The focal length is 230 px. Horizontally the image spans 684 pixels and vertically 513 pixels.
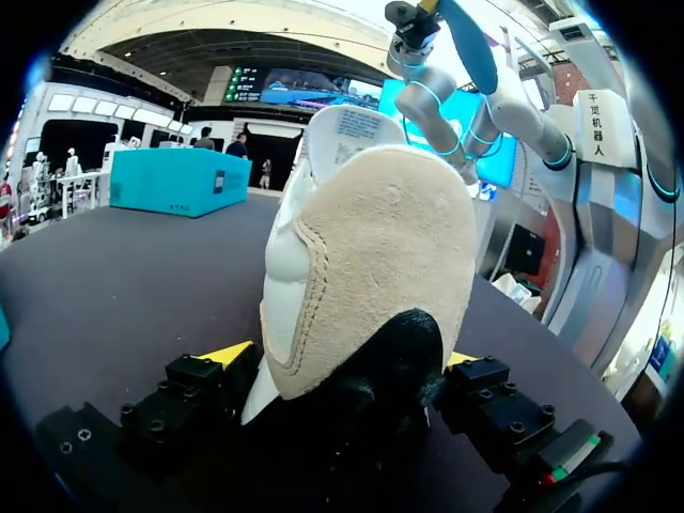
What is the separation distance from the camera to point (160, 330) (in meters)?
0.113

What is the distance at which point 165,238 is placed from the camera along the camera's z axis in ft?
0.833

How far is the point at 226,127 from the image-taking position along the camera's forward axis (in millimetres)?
5796

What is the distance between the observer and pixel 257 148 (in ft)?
20.385

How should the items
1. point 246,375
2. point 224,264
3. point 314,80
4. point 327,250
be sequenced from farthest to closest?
point 314,80
point 224,264
point 246,375
point 327,250

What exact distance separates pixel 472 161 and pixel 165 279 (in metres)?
0.848

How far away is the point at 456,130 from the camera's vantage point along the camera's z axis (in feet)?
3.946

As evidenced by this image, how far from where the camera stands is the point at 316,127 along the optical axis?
0.125m

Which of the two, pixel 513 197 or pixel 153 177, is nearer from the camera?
pixel 153 177

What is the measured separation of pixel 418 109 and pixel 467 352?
0.511 metres

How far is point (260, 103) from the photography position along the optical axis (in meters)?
5.391

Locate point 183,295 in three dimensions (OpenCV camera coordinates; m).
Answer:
(-0.133, 0.028, 0.158)

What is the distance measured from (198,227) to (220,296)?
9.04 inches

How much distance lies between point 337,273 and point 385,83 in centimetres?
187.9

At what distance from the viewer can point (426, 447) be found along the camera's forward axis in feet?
0.270

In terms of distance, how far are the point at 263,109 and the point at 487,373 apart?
7.934 m

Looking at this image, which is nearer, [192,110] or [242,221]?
[242,221]

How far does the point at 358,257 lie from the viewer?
0.056m

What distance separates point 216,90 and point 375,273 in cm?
872.0

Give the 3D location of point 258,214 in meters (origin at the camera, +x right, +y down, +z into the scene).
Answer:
(-0.203, -0.119, 0.529)

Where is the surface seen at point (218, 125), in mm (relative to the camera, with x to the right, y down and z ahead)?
(-4015, -4535, 5712)

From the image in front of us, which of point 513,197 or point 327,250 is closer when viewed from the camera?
point 327,250

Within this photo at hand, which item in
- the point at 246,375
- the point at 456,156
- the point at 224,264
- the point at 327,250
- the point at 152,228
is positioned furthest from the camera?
the point at 456,156
